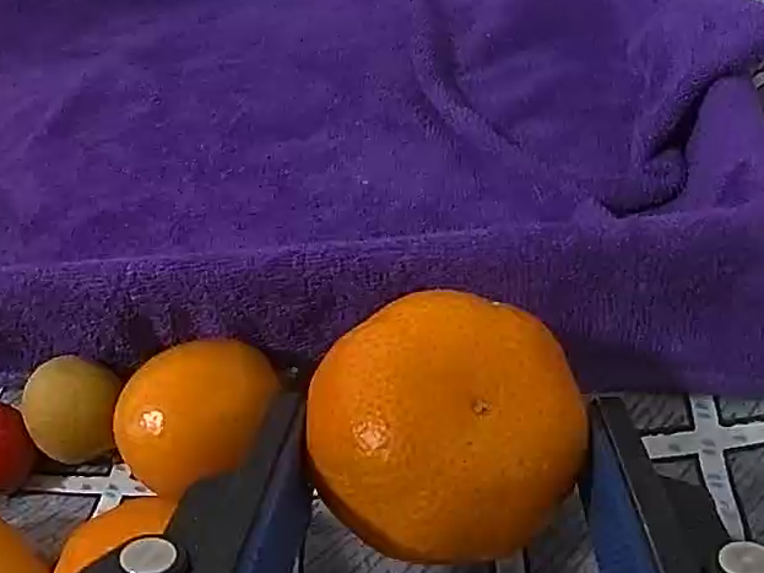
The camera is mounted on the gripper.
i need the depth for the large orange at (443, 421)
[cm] 10.1 cm
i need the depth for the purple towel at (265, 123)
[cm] 23.1 cm
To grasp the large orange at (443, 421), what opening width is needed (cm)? 4.1 cm
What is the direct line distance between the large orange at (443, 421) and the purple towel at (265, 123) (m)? 0.153 m
